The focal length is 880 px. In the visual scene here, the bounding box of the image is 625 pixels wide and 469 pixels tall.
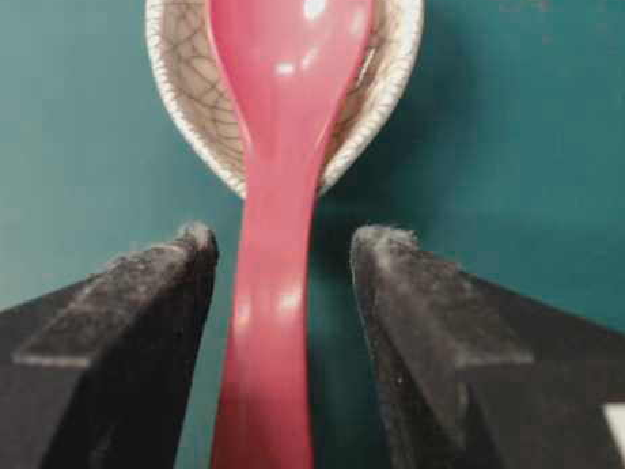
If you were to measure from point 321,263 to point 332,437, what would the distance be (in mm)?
40

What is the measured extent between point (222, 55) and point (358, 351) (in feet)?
0.237

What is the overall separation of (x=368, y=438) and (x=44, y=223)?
0.301 ft

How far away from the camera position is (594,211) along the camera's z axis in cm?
20.5

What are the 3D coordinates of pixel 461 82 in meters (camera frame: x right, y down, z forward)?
(0.038, -0.039, 0.224)

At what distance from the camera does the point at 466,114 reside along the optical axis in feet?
0.719

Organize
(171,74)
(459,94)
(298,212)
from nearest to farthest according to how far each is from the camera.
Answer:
(298,212) < (171,74) < (459,94)

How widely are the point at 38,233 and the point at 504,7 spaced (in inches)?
5.25

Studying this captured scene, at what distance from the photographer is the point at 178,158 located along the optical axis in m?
0.216

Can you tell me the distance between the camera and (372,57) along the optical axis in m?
0.207

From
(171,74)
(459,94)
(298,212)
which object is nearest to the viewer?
(298,212)

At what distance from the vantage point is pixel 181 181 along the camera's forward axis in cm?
21.3

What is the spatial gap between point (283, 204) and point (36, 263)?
0.065 meters

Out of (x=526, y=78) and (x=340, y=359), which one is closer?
(x=340, y=359)

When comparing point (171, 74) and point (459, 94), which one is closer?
point (171, 74)

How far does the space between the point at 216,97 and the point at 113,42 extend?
4.5 centimetres

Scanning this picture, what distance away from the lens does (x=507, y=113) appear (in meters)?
0.219

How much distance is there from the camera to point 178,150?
0.714 ft

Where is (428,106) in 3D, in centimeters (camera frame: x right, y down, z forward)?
(2.9, -3.2, 22.1)

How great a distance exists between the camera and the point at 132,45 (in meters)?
0.234

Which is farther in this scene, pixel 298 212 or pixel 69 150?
pixel 69 150

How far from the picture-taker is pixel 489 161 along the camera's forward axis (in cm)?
21.2

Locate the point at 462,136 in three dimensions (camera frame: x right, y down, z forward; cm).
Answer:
(3.7, -2.4, 21.6)
